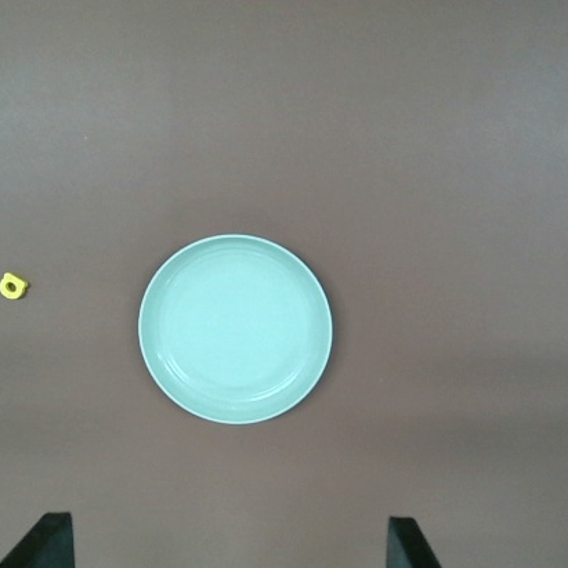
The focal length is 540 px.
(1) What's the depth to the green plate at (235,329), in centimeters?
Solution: 56.6 cm.
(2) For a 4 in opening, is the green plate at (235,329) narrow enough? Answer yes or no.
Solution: No.
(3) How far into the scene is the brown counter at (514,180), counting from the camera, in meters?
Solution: 0.527 m.
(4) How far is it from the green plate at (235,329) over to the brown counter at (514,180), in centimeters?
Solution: 31.8 cm.
